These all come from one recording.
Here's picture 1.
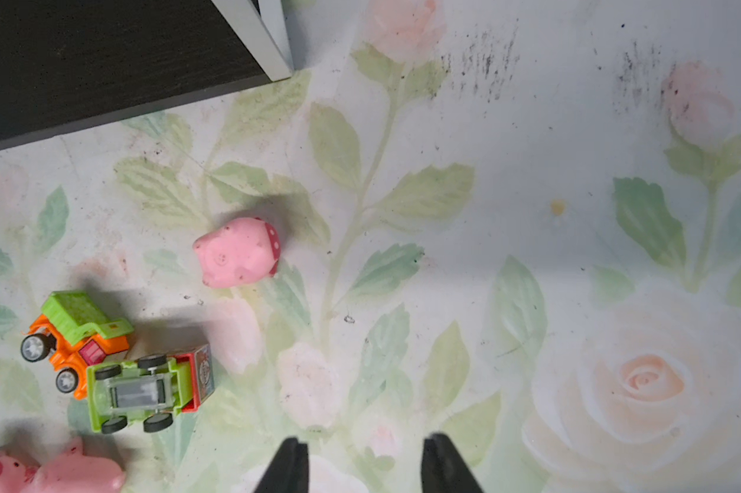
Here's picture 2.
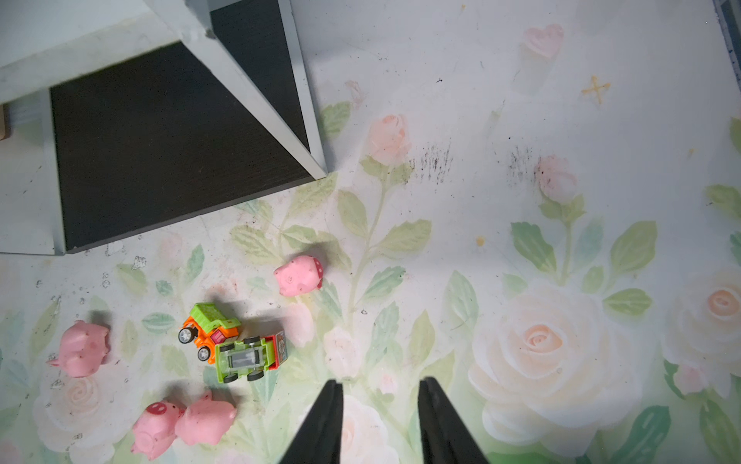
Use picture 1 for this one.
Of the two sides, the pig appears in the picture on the left.
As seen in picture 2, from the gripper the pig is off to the left.
